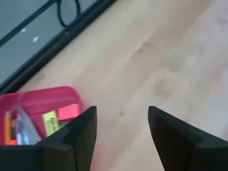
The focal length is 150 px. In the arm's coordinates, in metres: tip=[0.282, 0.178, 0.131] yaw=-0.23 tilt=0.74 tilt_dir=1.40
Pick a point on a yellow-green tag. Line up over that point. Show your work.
Yellow-green tag: at (51, 122)
Spot straight below the gripper: (121, 133)
Gap right in the picture ≈ -0.110 m
Gap up in the picture ≈ 0.016 m
Picture right, in the arm's axes = (cos(yaw), sin(yaw)) = (cos(-0.23), sin(-0.23)) = (0.974, -0.228)
Picture up, in the arm's axes = (-sin(yaw), cos(yaw)) = (0.228, 0.974)
Move = gap right × picture right + gap up × picture up = -0.110 × (0.974, -0.228) + 0.016 × (0.228, 0.974) = (-0.103, 0.041) m
Goal = tip + move = (0.282, 0.178) + (-0.103, 0.041) = (0.179, 0.219) m
Length of the move = √((-0.103)² + 0.041²) = 0.111 m
Lined up before moving (within 0.02 m)? 0.111 ≥ 0.02, so no
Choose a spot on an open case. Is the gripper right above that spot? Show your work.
Open case: at (27, 116)
Spot straight below the gripper: (121, 133)
Gap right in the picture ≈ -0.151 m
Gap up in the picture ≈ 0.026 m
Picture right, in the arm's axes = (cos(yaw), sin(yaw)) = (cos(-0.23), sin(-0.23)) = (0.974, -0.228)
Picture up, in the arm's axes = (-sin(yaw), cos(yaw)) = (0.228, 0.974)
Move = gap right × picture right + gap up × picture up = -0.151 × (0.974, -0.228) + 0.026 × (0.228, 0.974) = (-0.141, 0.060) m
Goal = tip + move = (0.282, 0.178) + (-0.141, 0.060) = (0.141, 0.238) m
Length of the move = √((-0.141)² + 0.060²) = 0.153 m
Lined up (within 0.02 m)? 0.153 ≥ 0.02, so no
